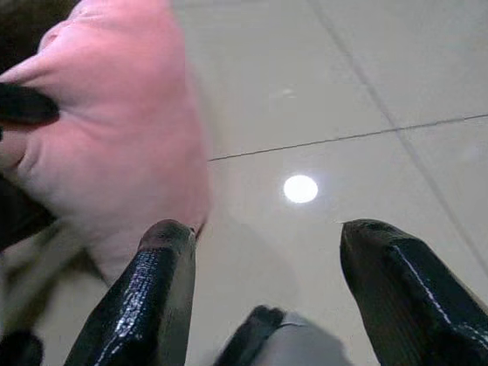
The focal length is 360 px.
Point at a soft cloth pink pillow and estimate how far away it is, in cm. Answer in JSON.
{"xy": [117, 166], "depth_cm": 35.8}
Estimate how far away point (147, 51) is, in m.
0.342
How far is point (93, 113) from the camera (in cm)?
32.1
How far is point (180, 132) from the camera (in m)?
0.412
